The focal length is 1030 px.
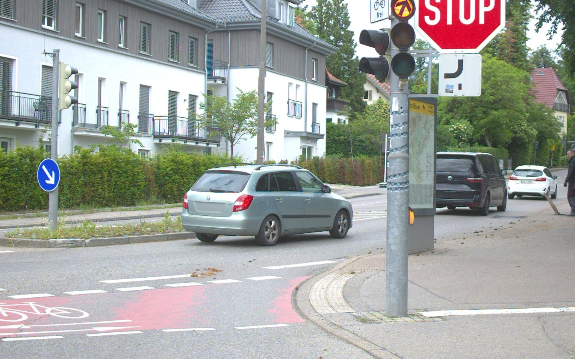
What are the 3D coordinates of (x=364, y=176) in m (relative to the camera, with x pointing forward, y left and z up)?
(58.11, -4.50, -0.03)

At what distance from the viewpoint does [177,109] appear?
51.5m

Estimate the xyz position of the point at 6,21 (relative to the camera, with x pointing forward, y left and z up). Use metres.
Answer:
(39.12, 10.65, 5.87)

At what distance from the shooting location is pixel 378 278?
44.9 ft

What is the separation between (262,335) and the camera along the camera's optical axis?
30.3 ft

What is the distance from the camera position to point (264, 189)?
60.9 feet

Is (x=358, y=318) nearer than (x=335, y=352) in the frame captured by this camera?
No

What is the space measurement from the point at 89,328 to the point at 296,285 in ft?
14.0

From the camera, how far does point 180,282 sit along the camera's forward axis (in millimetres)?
13100

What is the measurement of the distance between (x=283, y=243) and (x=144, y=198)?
17227 mm

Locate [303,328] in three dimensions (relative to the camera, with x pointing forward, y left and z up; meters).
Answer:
(9.71, -0.17, -1.44)

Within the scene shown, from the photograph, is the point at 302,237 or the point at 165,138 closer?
the point at 302,237

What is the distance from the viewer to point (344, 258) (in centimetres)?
1673

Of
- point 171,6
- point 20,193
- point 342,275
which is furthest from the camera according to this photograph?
point 171,6

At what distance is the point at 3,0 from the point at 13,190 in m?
10.8

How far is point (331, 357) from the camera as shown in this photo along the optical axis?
328 inches

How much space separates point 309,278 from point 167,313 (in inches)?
146

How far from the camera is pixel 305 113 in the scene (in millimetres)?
66585

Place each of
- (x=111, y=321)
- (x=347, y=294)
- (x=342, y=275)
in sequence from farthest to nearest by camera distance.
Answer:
(x=342, y=275)
(x=347, y=294)
(x=111, y=321)

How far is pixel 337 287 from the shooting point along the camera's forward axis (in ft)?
42.3

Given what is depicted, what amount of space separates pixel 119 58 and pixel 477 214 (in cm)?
2096

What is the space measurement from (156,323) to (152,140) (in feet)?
131
